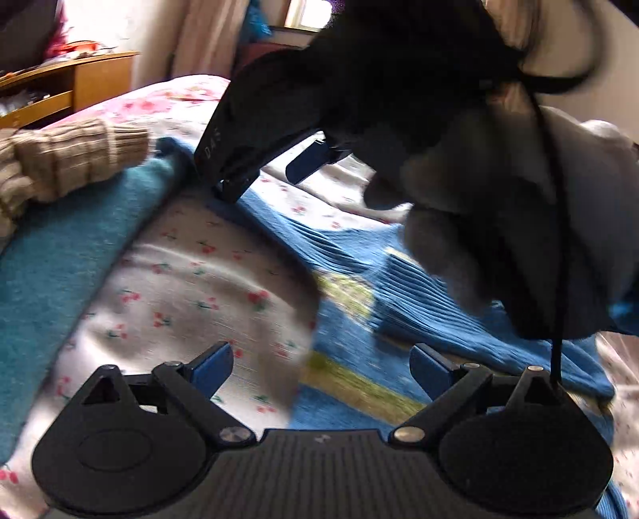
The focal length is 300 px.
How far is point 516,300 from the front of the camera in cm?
8.1

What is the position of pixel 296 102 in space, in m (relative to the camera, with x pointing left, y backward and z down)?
(0.009, -0.091, -0.060)

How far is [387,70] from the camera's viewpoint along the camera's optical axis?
0.241ft

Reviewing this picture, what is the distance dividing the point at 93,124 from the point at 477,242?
0.724ft

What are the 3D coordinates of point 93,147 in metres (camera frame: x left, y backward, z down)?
(0.141, -0.131, -0.080)

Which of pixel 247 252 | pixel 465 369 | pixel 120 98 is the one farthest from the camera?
pixel 120 98

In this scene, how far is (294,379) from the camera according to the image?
0.560 ft

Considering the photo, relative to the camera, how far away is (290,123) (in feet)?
0.324

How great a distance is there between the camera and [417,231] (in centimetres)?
9.9

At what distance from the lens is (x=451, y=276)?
0.315ft

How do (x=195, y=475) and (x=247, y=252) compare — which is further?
(x=247, y=252)

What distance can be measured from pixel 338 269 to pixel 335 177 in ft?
0.762

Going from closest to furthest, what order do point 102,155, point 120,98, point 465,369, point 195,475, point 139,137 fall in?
point 195,475 → point 465,369 → point 102,155 → point 139,137 → point 120,98

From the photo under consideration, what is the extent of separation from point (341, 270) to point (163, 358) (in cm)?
14.1

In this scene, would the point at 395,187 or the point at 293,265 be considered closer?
the point at 395,187

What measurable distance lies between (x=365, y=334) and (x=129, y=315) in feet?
0.502

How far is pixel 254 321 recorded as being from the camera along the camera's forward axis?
0.186m

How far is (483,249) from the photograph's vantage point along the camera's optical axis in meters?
0.084

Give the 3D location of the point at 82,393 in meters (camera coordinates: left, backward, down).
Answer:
(0.073, -0.064, 0.036)

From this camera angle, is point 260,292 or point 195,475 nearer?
point 195,475

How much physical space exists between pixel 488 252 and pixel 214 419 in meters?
0.092

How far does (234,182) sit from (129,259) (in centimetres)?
11.7

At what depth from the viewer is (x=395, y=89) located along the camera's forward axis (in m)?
0.077
